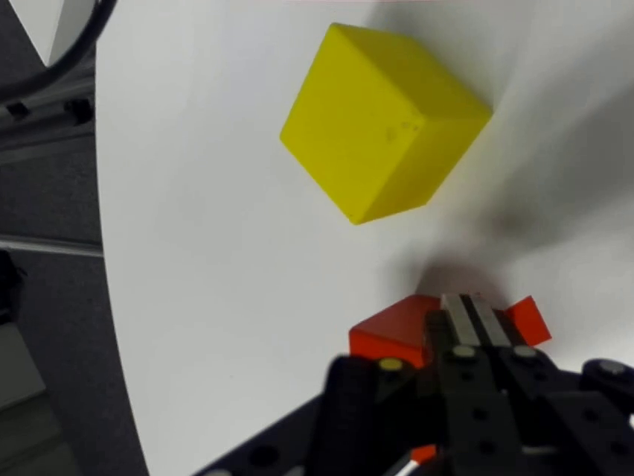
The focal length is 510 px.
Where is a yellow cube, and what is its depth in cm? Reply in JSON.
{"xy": [388, 120], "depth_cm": 16.6}
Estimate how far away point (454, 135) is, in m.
0.183
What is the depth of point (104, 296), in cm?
222.4
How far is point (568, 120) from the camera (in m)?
0.179
